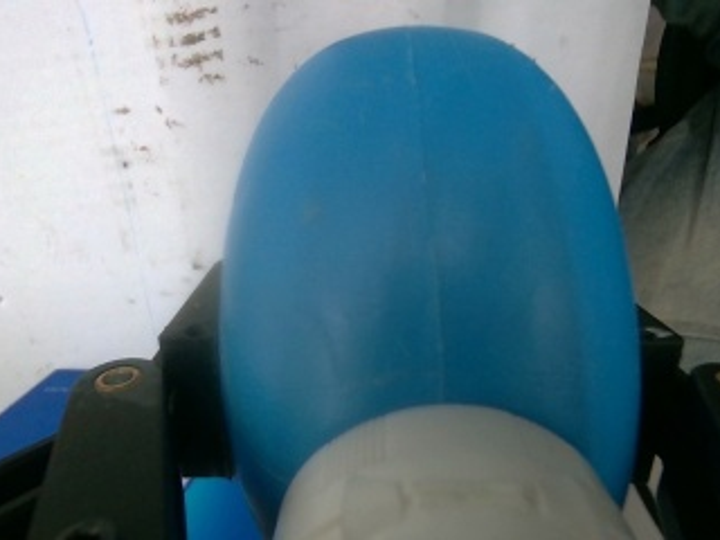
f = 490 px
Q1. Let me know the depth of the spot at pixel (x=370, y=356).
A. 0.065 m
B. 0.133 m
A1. A

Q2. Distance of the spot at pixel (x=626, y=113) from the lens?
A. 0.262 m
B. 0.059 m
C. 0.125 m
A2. A

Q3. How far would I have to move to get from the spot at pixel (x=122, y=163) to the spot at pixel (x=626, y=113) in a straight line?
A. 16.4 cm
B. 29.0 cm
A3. B

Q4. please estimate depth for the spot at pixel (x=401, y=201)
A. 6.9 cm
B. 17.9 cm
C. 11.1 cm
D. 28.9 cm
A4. A

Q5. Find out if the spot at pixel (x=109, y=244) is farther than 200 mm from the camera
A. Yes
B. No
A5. A

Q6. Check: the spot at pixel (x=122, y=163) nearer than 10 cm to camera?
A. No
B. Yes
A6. A

